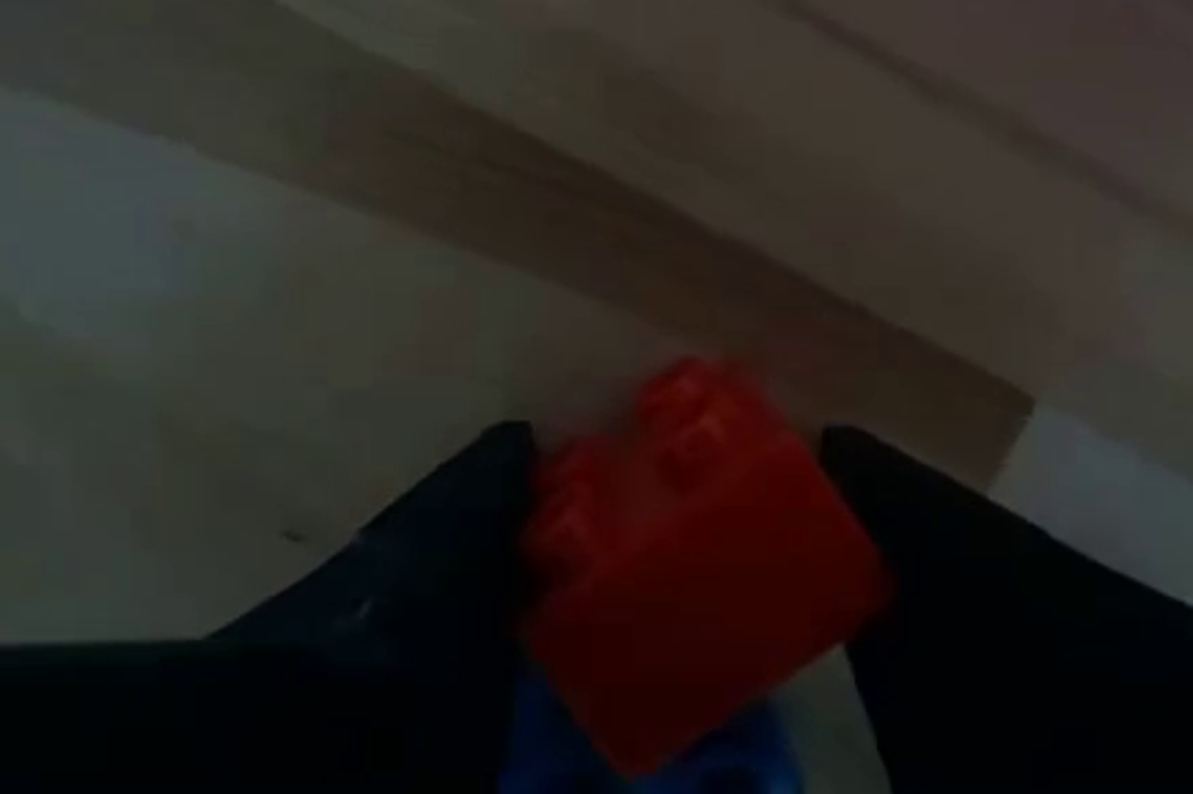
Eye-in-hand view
I'd like to know the width of the red block. I need it in centimetres.
3.0 cm
